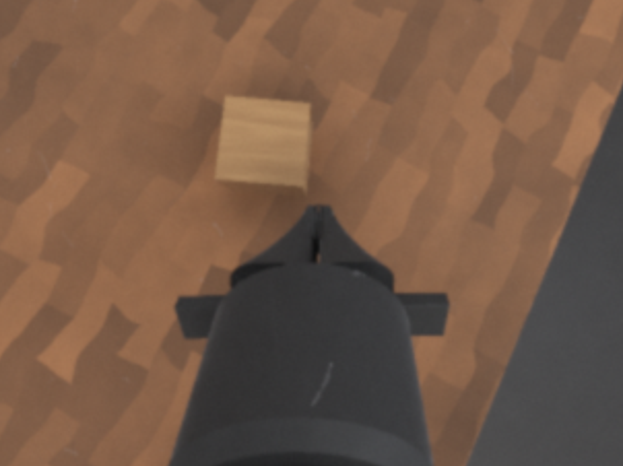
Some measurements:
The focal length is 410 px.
[INFO] camera proximity the spot at pixel (x=244, y=345) vs the cube located at (x=265, y=147): the spot at pixel (x=244, y=345)
[INFO] the spot at pixel (x=607, y=143) distance from lens: 990 mm
[INFO] Euclidean distance the spot at pixel (x=475, y=182) to the cube located at (x=265, y=147): 117 mm
[INFO] depth to the spot at pixel (x=475, y=182): 219 mm
[INFO] the spot at pixel (x=432, y=9) camera range: 222 mm
[INFO] direct distance the spot at pixel (x=512, y=201)–the spot at pixel (x=244, y=345): 176 mm
[INFO] the spot at pixel (x=512, y=201) depth (from camera): 218 mm
